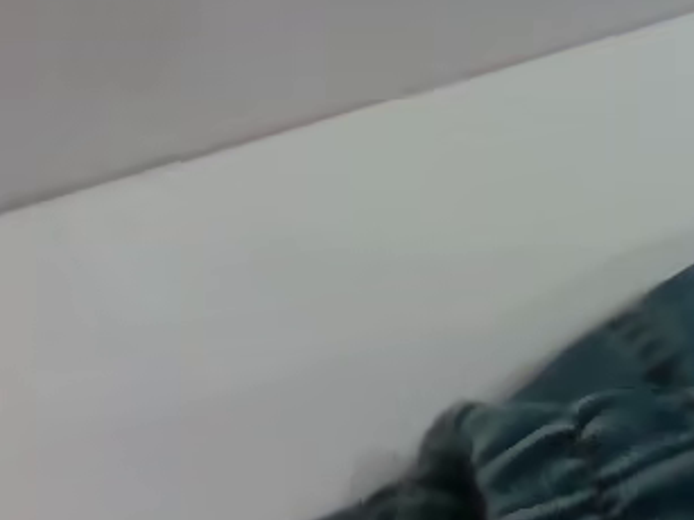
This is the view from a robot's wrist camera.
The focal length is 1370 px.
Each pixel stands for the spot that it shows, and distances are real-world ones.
direct distance pixel column 256, row 471–pixel column 145, row 254	0.07 m.
pixel column 62, row 46 distance from lens	0.33 m.
pixel column 184, row 306 distance to camera	0.35 m.
pixel column 387, row 360 z distance from camera	0.34 m.
pixel column 191, row 390 distance from pixel column 62, row 46	0.09 m.
pixel column 159, row 12 distance to camera	0.33 m.
depth reading for pixel column 191, row 390	0.33 m.
measured depth of pixel column 256, row 471	0.32 m.
